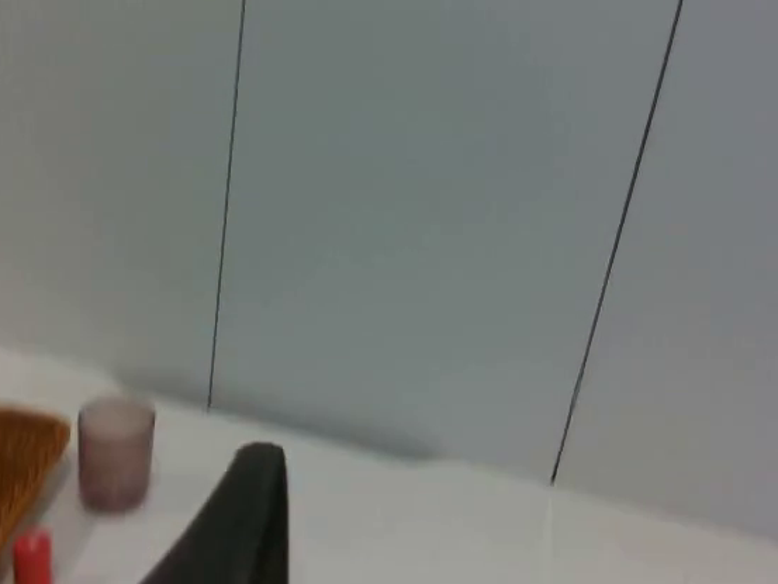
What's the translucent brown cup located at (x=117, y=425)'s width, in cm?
Around 6.4 cm across.
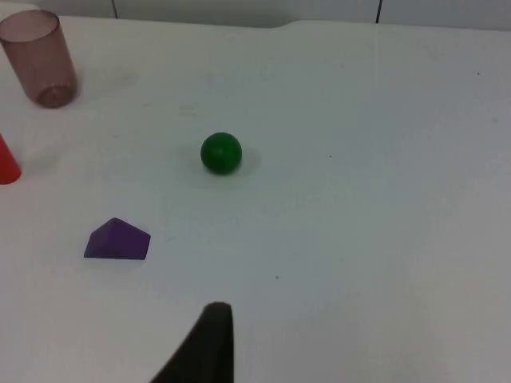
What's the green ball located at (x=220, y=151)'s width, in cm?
Around 4.3 cm across.
